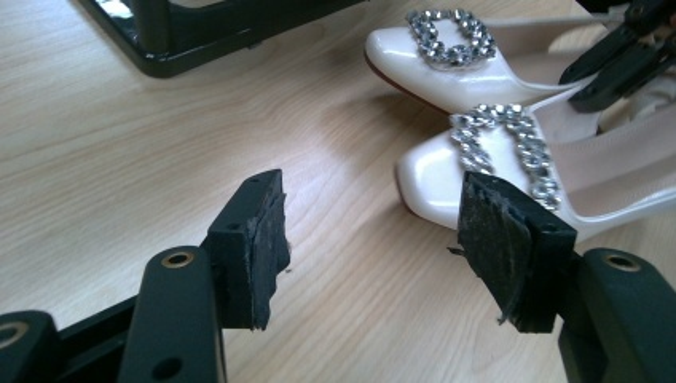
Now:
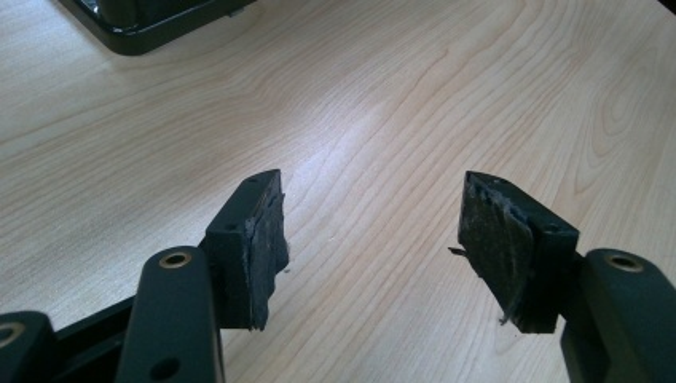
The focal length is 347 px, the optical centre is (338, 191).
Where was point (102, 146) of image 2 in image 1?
[128, 156]
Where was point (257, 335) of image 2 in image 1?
[257, 336]
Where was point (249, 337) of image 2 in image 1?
[249, 337]
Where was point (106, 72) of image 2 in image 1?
[136, 91]
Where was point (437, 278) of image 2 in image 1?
[422, 297]
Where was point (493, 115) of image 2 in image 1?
hidden
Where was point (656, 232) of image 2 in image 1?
hidden
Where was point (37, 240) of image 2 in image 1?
[65, 236]
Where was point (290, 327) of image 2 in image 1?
[286, 333]
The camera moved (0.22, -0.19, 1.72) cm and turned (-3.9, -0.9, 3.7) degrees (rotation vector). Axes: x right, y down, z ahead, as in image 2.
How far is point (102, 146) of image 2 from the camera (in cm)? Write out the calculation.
Same point in image 1: (128, 156)
Lens distortion: small
Corrected for the turn = (128, 156) rotated by (3.9, 0.9, -3.7) degrees = (131, 146)
Shift in x = 131 − 102 = 29 px
Pixels from centre = 131 − 338 = -207 px
Depth = (focal length × move right − pixels from centre × move ahead) / shift = (347 × 0.22 − (-207) × 1.72) / 29 = (76.34 − (-356.04)) / 29 = 432.38 / 29 = 14.9 cm
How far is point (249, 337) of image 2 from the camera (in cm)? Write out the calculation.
Same point in image 1: (249, 337)
Lens distortion: small
Corrected for the turn = (249, 337) rotated by (3.9, 0.9, -3.7) degrees = (266, 315)
Shift in y = 315 − 337 = -22 px
Pixels from centre = 315 − 191 = 124 px
Depth = (focal length × move down − pixels from centre × move ahead) / shift = (347 × (-0.19) − 124 × 1.72) / (-22) = (-65.93 − 213.28) / (-22) = -279.21 / (-22) = 12.7 cm
